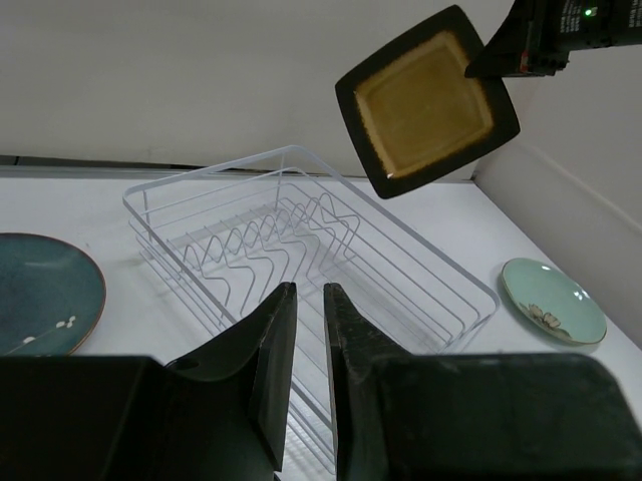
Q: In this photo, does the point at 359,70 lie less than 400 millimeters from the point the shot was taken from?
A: no
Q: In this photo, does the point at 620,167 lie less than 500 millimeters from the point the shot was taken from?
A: no
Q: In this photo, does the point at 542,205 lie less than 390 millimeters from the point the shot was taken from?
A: no
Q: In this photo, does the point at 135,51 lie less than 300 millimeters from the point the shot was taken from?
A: no
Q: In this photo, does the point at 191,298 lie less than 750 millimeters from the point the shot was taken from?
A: yes
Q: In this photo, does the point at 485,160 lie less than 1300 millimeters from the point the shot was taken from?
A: yes
